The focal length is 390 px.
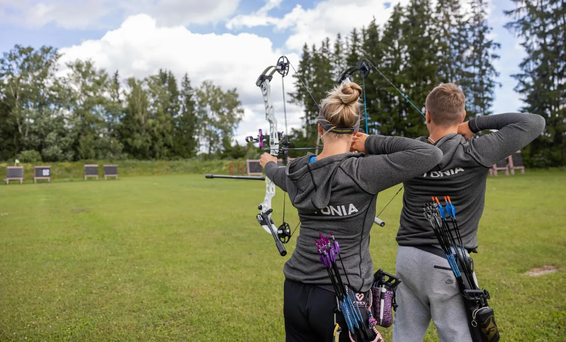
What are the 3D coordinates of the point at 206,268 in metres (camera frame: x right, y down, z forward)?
(-1.18, 1.51, 6.01)

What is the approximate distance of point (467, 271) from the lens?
6.79 feet

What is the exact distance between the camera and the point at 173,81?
205 feet

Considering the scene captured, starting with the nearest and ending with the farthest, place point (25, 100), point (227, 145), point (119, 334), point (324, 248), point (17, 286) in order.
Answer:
point (324, 248) → point (119, 334) → point (17, 286) → point (25, 100) → point (227, 145)

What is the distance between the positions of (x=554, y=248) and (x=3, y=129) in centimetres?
5177

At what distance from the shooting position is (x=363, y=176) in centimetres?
173

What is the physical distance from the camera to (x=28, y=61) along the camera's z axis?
43.3m

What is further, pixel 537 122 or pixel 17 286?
pixel 17 286

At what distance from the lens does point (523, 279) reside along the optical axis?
16.8 ft

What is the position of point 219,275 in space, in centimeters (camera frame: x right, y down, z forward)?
(-93, 153, 570)

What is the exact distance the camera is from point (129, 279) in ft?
18.1

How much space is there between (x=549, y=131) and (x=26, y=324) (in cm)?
3353

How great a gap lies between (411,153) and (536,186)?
703 inches

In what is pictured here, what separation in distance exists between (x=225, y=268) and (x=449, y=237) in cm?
445

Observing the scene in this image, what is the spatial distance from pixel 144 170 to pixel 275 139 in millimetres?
38914

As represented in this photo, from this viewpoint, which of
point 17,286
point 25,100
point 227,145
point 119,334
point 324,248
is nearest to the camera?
point 324,248

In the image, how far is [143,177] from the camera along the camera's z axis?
3431 centimetres

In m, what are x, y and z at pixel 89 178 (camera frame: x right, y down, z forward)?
(-16.77, 0.66, 33.66)

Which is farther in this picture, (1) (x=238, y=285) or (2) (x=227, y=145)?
(2) (x=227, y=145)

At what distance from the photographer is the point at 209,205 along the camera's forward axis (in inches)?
528

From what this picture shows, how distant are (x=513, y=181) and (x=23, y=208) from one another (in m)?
21.1

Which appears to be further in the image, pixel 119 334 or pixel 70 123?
pixel 70 123

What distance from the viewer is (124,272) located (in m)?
5.84
